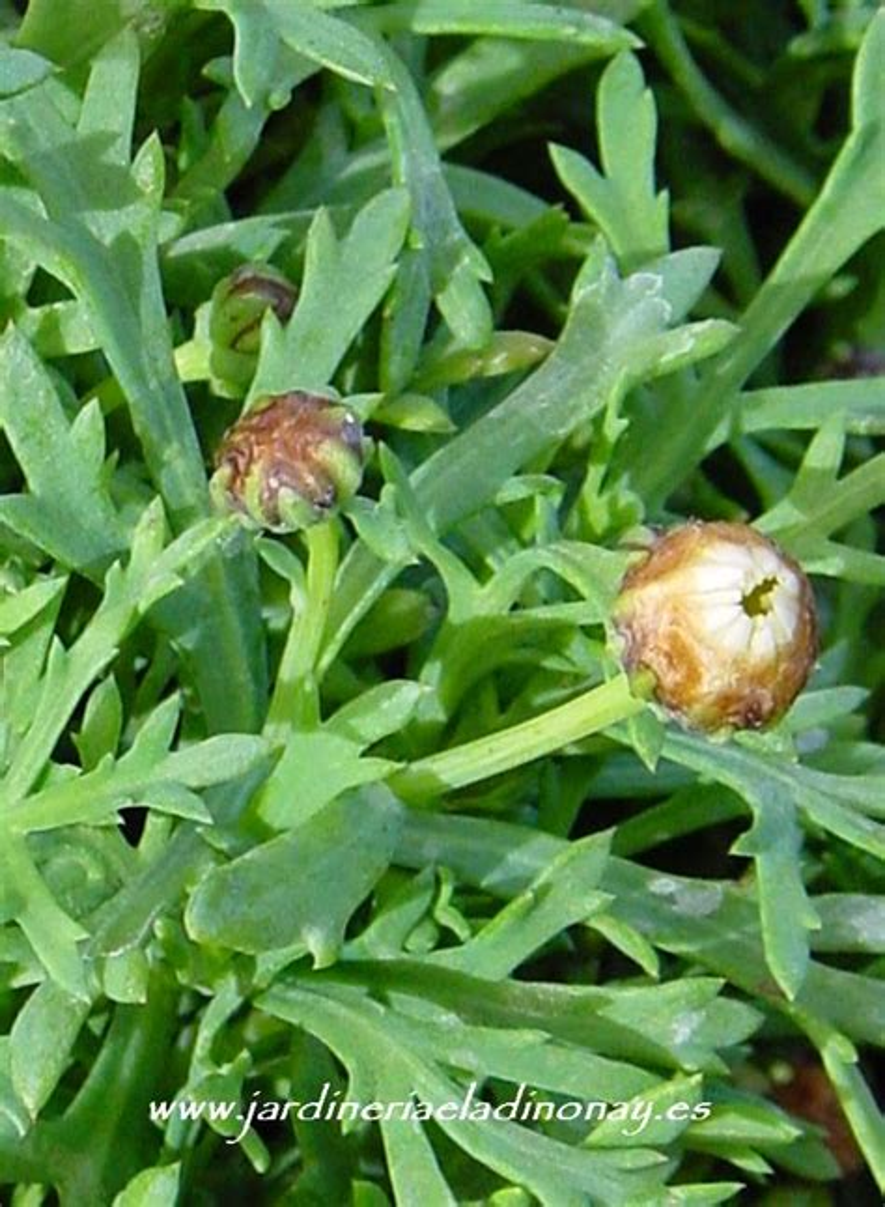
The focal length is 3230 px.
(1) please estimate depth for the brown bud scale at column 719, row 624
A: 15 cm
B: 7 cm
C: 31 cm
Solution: A
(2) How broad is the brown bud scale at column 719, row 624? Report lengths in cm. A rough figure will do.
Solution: 1 cm
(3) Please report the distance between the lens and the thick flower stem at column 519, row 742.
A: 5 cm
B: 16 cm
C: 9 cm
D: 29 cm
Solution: B
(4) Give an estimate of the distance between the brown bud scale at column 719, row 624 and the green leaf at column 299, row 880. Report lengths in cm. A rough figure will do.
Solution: 3 cm
